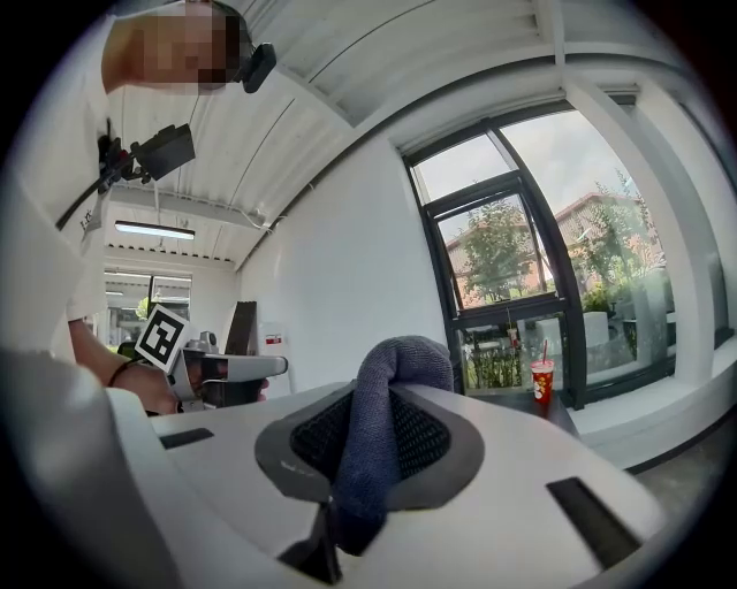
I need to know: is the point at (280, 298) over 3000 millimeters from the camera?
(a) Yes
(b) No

(b)

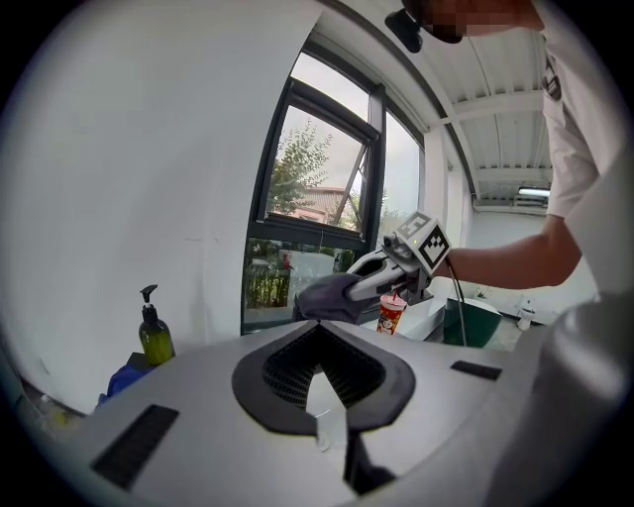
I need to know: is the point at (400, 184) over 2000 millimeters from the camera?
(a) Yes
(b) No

(b)

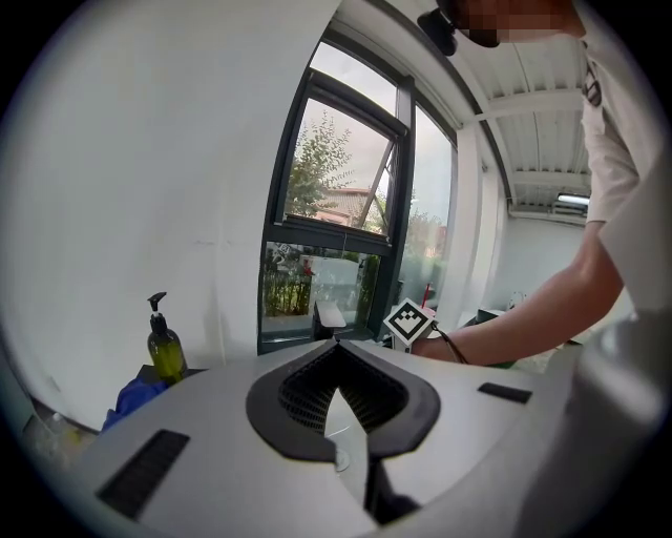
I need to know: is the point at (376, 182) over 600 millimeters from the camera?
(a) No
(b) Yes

(b)

